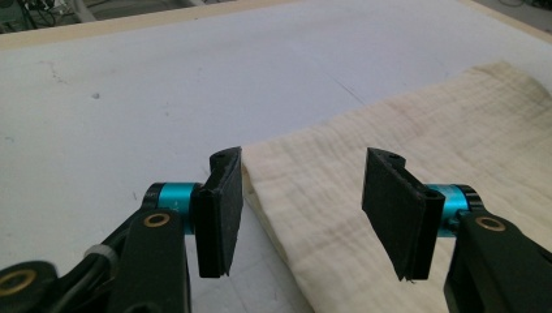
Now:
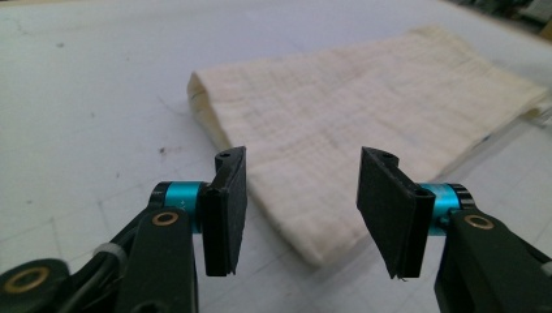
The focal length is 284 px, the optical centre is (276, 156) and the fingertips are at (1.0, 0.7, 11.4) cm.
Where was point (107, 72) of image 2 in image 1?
[146, 132]
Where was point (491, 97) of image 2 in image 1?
out of view
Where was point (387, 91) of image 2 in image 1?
[454, 155]
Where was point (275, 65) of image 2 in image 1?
[321, 130]
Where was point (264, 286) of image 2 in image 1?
out of view
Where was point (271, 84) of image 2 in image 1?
[316, 153]
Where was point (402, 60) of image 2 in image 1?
[470, 110]
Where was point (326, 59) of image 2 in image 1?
[381, 114]
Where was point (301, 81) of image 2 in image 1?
[352, 145]
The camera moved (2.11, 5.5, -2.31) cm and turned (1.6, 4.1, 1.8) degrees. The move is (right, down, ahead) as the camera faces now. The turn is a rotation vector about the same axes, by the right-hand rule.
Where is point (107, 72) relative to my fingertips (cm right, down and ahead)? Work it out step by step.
Same point in image 1: (146, 132)
Lens distortion: small
Corrected for the turn = (146, 132) rotated by (-1.6, -4.1, -1.8) degrees = (120, 144)
Parallax in y = 144 - 72 = 72 px
Pixels from centre = 144 - 156 = -12 px
Depth = (focal length * move down - pixels from centre * move ahead) / parallax = (284 * 5.5 - (-12) * (-2.31)) / 72 = (1562 - 27.72) / 72 = 1534.28 / 72 = 21.3 cm
Right of the camera: about -12.9 cm
Down from the camera: about -6.4 cm
From the fingertips = (right, down, depth) - fingertips = (-12.9, -6.4, 21.3) - (1.0, 0.7, 11.4) = (-13.9, -7.1, 9.9) cm
Would closing now pinch that exact spot? no
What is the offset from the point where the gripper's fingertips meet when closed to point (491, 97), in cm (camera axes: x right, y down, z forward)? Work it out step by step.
Same point in image 1: out of view, so can't triangulate
Estimated depth: about 24.3 cm
Right of the camera: about 18.7 cm
Down from the camera: about -5.2 cm
From the fingertips = (right, down, depth) - fingertips = (18.7, -5.2, 24.3) - (1.0, 0.7, 11.4) = (17.7, -5.9, 12.9) cm
Would closing now pinch that exact spot? no
